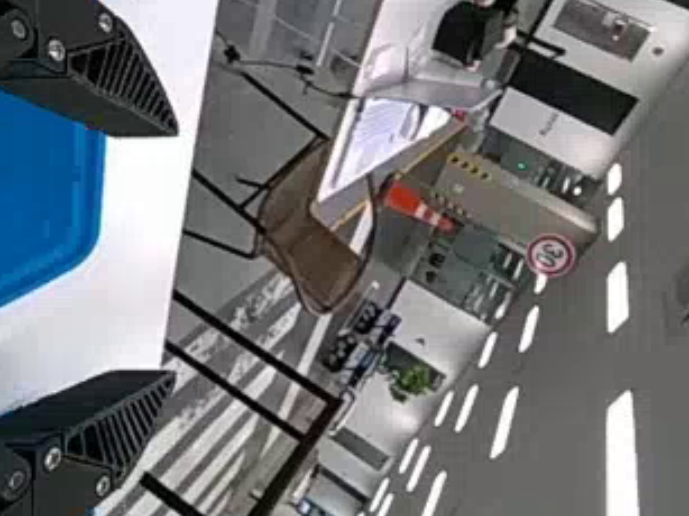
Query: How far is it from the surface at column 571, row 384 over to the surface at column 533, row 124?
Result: ~6.00 m.
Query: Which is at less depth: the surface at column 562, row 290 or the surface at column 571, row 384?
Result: The surface at column 571, row 384.
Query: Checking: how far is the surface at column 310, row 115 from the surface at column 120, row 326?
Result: ~2.18 m.
